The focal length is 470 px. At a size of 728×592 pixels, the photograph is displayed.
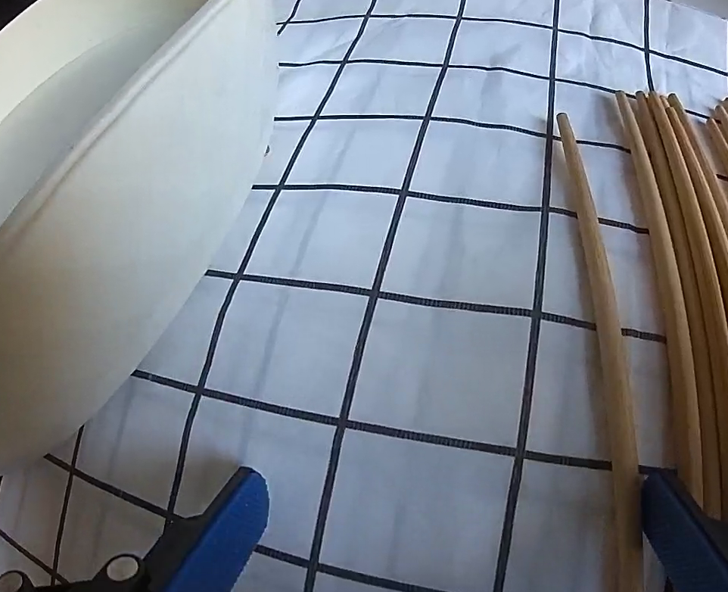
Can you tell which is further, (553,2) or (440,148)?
(553,2)

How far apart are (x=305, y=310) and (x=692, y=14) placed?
23.5 cm

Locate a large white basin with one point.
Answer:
(38, 229)

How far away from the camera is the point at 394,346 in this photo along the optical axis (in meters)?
0.127

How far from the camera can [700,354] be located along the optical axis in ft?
0.345

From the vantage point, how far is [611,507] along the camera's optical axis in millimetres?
95

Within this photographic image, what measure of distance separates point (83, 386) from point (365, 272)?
90 mm

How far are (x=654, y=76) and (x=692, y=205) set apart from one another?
0.291 feet

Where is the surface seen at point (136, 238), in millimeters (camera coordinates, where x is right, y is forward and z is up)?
(-54, 100, 14)

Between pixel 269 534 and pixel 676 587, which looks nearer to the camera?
pixel 676 587

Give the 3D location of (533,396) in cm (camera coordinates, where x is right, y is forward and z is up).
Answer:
(4.4, 11.3, -2.6)

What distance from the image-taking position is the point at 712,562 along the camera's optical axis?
56 millimetres

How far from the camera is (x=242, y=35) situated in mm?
110

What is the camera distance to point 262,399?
12.8 centimetres

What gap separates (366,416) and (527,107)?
13.3cm

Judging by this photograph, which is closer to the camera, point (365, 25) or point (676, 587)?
point (676, 587)

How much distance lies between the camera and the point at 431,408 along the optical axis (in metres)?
0.117

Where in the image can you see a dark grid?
(395, 319)

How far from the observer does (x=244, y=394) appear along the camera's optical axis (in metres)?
0.129
